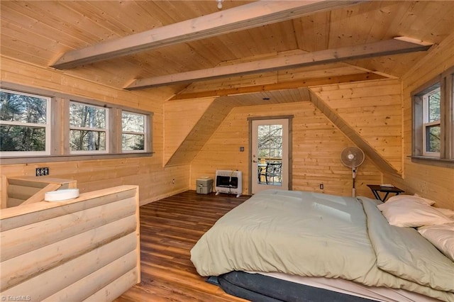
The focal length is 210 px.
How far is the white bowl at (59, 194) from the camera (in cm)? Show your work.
Edges: (44, 197), (79, 192)
Physical size ≈ 25.0 cm
Size in the image = √((79 − 44)² + (197 − 192)²) = 35 px
Depth = focal length × physical size ÷ size in the image = 210 × 25.0 ÷ 35 = 150.0 cm
